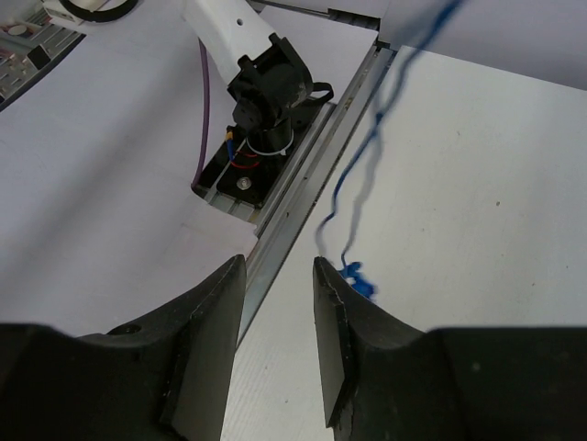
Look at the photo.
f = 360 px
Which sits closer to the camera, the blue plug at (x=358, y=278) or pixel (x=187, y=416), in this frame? It looks like pixel (x=187, y=416) is nearer.
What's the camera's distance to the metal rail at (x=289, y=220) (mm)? Depth: 458 millimeters.
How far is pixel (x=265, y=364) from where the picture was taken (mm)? I'd say 371 millimeters.
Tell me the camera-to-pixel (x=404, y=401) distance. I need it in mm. 44 millimeters or so.
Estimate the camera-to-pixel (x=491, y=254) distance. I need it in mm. It's about 414 millimeters away.
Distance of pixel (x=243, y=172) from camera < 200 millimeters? No
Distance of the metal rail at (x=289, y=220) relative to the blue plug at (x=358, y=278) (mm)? 115 millimeters or so.
